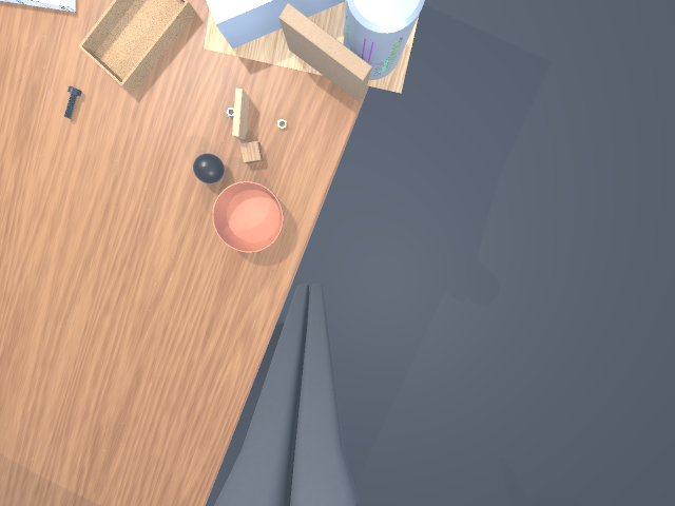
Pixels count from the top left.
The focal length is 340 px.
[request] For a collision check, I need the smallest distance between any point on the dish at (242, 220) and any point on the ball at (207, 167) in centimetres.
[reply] 1.6 cm
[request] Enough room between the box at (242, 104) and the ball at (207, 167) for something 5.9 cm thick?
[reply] no
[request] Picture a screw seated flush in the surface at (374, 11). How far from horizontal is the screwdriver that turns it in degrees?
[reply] 90 deg
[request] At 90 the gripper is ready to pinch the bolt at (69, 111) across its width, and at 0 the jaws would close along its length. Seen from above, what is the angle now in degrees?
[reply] 66 deg
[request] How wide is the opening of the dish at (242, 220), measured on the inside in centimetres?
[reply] 7.9 cm
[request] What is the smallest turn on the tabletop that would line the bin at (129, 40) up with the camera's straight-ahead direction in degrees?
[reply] 44 deg
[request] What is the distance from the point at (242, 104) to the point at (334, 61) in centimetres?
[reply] 11.4 cm
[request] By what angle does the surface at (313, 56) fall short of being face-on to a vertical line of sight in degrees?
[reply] 90 deg
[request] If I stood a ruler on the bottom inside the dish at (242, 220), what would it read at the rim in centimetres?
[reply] 2.6 cm
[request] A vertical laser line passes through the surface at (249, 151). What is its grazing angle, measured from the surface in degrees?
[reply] 90 deg
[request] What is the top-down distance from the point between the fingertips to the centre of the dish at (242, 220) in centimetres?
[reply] 9.4 cm
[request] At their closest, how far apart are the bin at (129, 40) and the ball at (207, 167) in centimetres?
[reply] 11.0 cm
